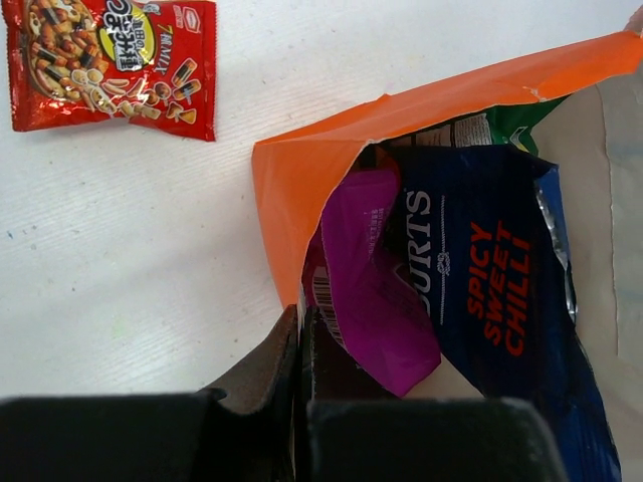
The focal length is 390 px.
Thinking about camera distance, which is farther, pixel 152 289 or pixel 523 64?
pixel 152 289

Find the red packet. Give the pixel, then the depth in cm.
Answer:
(111,60), 28.6 cm

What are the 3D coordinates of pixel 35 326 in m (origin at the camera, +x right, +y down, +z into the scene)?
(-0.246, 0.070, 0.326)

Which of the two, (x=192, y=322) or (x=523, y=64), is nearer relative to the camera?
(x=523, y=64)

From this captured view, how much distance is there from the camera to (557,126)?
0.602ft

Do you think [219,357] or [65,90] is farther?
[219,357]

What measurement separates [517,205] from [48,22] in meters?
0.324

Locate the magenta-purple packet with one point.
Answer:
(376,291)

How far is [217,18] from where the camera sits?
33.3 centimetres

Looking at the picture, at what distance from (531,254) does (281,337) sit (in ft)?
0.347

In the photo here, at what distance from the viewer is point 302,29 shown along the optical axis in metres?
0.352

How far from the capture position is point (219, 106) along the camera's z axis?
1.121 ft

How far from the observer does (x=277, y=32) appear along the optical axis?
347 millimetres

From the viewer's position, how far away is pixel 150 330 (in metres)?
0.349

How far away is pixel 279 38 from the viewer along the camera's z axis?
0.348 metres

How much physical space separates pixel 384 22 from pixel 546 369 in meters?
0.342

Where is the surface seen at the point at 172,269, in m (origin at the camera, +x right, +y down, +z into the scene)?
(-0.139, 0.023, 0.348)

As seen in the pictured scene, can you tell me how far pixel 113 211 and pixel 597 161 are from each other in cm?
34.2

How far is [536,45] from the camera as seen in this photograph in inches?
16.21
